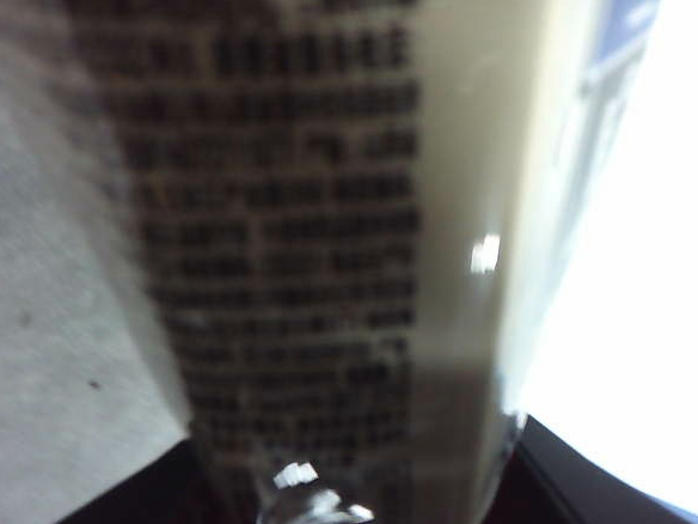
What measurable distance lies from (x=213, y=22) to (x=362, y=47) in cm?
1.0

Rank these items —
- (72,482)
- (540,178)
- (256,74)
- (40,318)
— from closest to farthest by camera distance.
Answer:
1. (256,74)
2. (540,178)
3. (40,318)
4. (72,482)

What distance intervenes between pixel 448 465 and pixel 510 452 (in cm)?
2.3

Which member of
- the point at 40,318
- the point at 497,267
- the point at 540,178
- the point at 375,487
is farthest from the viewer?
the point at 40,318

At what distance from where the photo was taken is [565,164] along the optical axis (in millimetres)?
267

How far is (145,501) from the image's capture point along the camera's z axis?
76mm

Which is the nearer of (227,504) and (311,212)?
(311,212)

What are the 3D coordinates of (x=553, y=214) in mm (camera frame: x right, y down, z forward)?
(95, -22, 247)

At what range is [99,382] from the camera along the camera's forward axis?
269 millimetres

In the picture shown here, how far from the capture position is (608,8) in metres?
0.150

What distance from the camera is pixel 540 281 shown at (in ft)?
0.698

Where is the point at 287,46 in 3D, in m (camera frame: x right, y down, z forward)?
(-0.004, -0.015, 0.038)

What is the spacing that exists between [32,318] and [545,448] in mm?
219

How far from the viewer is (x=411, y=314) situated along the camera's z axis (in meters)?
0.053

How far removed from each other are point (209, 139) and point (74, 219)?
0.222 metres

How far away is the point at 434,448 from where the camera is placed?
0.065m

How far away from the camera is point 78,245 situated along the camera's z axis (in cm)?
24.1

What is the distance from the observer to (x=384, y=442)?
0.196 ft

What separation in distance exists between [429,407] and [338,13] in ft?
0.139

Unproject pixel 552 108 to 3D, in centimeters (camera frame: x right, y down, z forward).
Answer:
(3.7, -2.8, 9.8)

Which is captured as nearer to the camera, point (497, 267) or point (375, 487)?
point (375, 487)

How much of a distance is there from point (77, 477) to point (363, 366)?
0.275m

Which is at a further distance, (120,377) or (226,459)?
(120,377)
